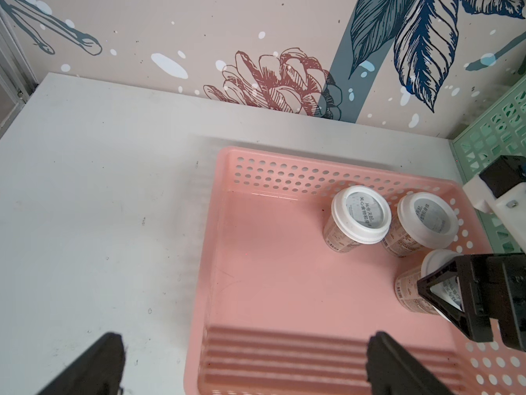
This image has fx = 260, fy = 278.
(1) Suppose the image is cut in two down the middle and only the left piece is saved. Is the Chobani cup located at [424, 225] in the saved piece?
1. yes 2. no
Solution: 2
(2) From the camera's perspective, if the gripper moves sideways to knock the small cup located at [359, 222] aside, is the gripper side closest to the small cup located at [359, 222] its right or left?
1. left 2. right
Solution: 2
(3) For a person standing where the camera is and facing the same way, which hand, right or left, is nearer to the small cup located at [359, 222]?
1. left 2. right
Solution: 2
(4) Would shifting the gripper slightly rightward, as seen by the camera, bring it nearer to the Chobani cup located at [424, 225]?
1. yes 2. no
Solution: 1
